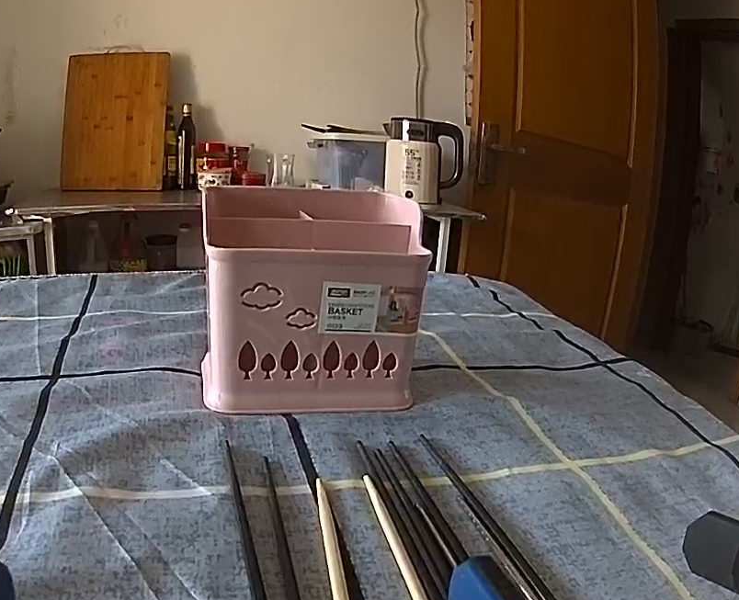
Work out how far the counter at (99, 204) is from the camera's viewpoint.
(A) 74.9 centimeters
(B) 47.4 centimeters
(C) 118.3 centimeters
(C) 118.3 centimeters
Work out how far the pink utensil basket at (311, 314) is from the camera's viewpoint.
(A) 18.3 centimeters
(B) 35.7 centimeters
(B) 35.7 centimeters
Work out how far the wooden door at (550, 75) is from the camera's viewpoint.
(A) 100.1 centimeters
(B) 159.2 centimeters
(B) 159.2 centimeters
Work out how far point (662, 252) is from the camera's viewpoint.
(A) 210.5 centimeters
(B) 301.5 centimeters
(B) 301.5 centimeters
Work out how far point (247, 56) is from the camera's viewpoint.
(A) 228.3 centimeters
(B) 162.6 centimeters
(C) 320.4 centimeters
(B) 162.6 centimeters
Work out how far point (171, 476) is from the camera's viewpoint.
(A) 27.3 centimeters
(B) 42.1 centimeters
(A) 27.3 centimeters
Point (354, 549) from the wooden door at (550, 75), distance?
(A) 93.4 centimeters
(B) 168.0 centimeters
(B) 168.0 centimeters
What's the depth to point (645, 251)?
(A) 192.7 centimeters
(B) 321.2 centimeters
(A) 192.7 centimeters
